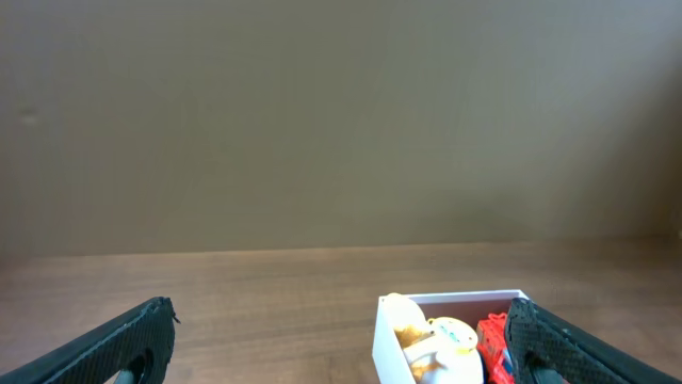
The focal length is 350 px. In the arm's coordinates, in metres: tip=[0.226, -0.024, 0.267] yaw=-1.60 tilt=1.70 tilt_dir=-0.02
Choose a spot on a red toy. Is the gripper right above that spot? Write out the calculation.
Red toy: pixel (491, 347)
Where the gripper would land: below the picture
Offset right in the picture: about 0.184 m
Offset up in the picture: about 0.233 m
Picture right, in the arm's axes = (cos(yaw), sin(yaw)) = (cos(-1.60), sin(-1.60)) = (-0.029, -1.000)
Picture up, in the arm's axes = (-sin(yaw), cos(yaw)) = (1.000, -0.029)
Move = offset right * picture right + offset up * picture up = 0.184 * (-0.029, -1.000) + 0.233 * (1.000, -0.029) = (0.228, -0.191) m
Goal = tip + move = (0.226, -0.024) + (0.228, -0.191) = (0.454, -0.215) m
Distance to move = sqrt(0.228^2 + (-0.191)^2) = 0.297 m
Lined up (within 0.02 m)? 0.297 >= 0.02, so no
